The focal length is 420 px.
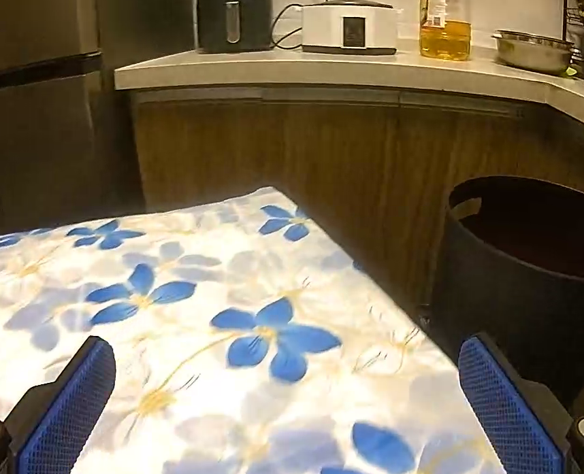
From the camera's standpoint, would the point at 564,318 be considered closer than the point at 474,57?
Yes

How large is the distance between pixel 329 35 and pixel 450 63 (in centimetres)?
32.2

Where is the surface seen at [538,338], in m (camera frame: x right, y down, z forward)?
(0.205, 0.086, 0.302)

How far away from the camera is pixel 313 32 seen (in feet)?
3.388

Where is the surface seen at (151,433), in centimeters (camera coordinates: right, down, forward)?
(-8.8, 12.5, 23.6)

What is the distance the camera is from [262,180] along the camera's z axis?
968mm

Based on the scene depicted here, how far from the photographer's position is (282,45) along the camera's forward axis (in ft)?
4.097

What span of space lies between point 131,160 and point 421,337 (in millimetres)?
861

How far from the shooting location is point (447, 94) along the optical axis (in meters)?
0.822

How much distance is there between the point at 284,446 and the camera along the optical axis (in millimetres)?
237

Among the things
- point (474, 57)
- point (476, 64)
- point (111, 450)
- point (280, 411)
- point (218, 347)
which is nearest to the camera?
point (111, 450)

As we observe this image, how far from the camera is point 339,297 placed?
394 millimetres

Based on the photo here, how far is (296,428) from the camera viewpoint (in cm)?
24.9

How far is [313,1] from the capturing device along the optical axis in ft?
4.045

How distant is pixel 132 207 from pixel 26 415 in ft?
3.324

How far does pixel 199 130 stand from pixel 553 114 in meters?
0.812

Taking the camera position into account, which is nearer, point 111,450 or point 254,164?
point 111,450

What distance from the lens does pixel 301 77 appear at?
0.833 metres

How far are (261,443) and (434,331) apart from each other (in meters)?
0.248

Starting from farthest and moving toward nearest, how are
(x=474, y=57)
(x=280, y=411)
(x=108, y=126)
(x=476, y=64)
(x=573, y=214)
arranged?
(x=474, y=57), (x=476, y=64), (x=108, y=126), (x=573, y=214), (x=280, y=411)

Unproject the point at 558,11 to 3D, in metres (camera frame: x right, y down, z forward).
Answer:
(0.953, -0.795, 1.117)

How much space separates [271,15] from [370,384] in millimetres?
1146

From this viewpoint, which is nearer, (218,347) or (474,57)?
(218,347)
